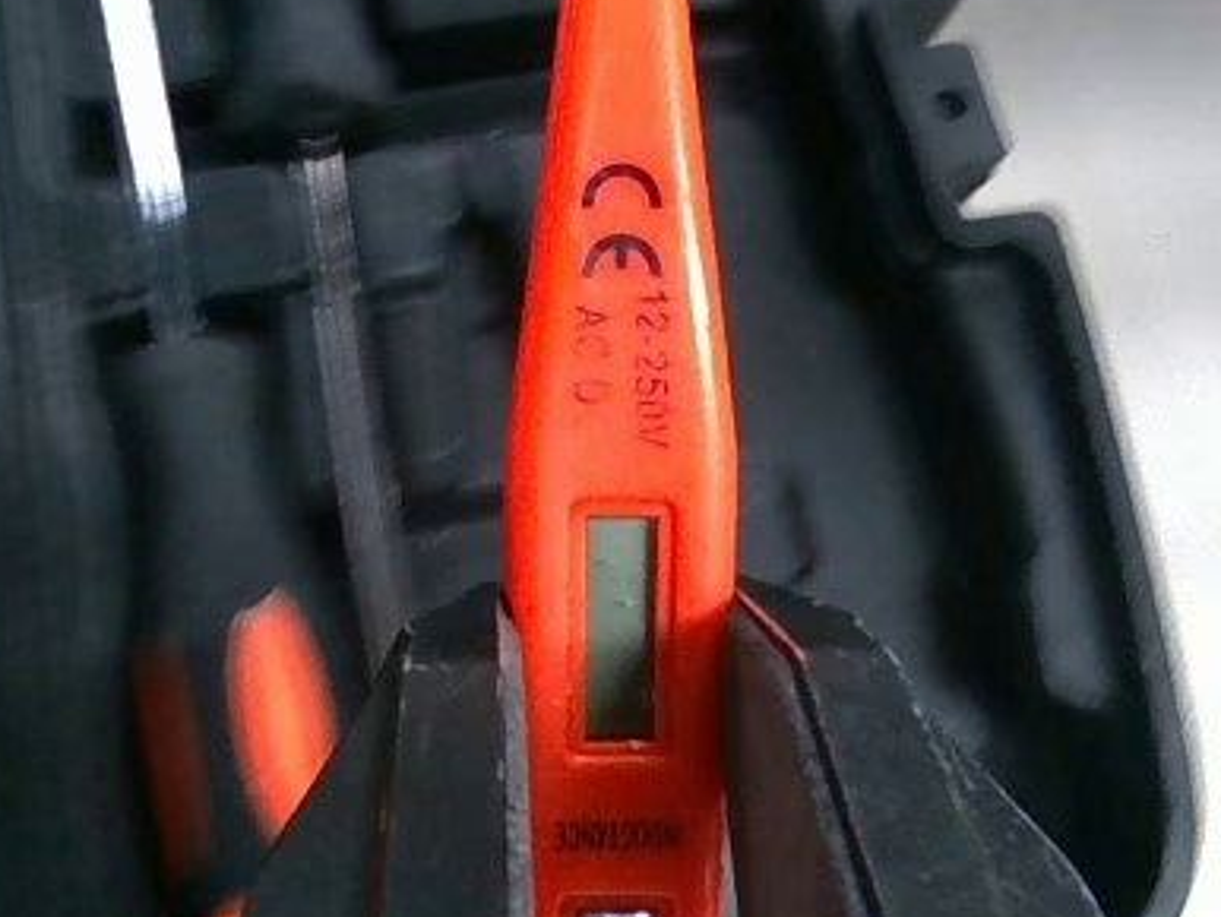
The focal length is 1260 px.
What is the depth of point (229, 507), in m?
0.154
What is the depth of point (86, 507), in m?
0.152
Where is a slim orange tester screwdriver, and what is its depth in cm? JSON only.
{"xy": [615, 396], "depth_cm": 8.8}
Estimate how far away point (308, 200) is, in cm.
16.7
